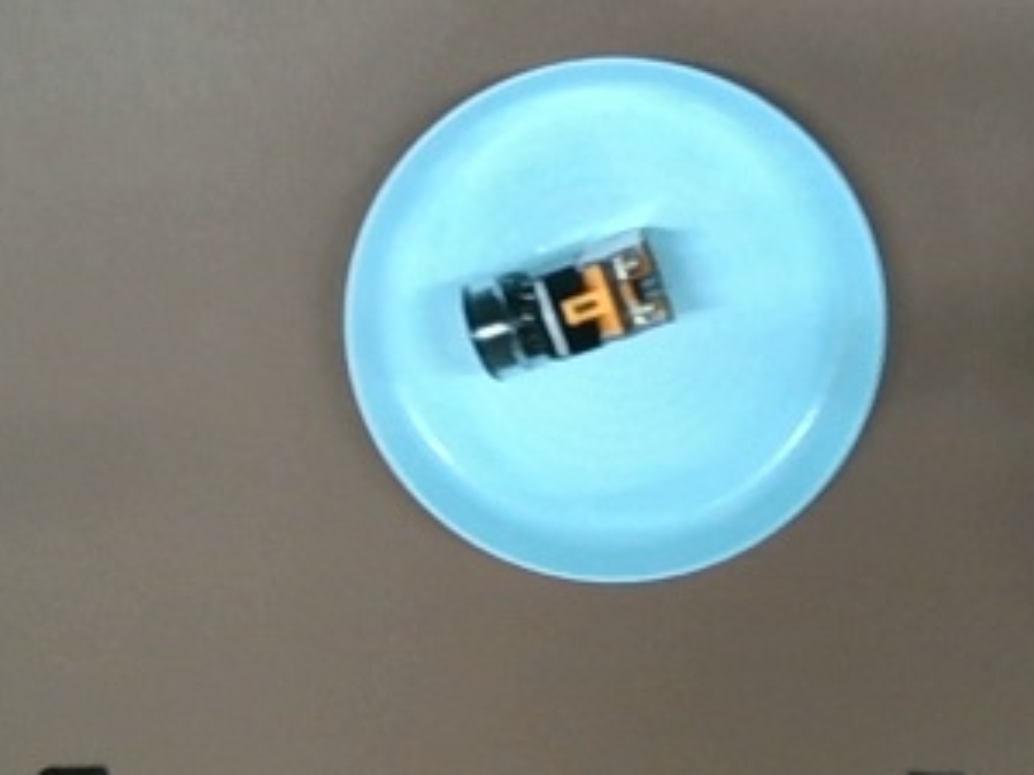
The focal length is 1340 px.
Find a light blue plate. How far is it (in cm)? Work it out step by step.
Location: (646, 456)
Endpoints: (346, 320), (884, 320)
Span in pixels = 884 - 346 = 538 px
Real span ≈ 18.5 cm
Depth = focal length × real span / span in pixels = 1340 × 18.5 / 538 = 46.1 cm
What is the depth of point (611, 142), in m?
0.45
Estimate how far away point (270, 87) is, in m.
0.46
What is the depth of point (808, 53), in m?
0.45
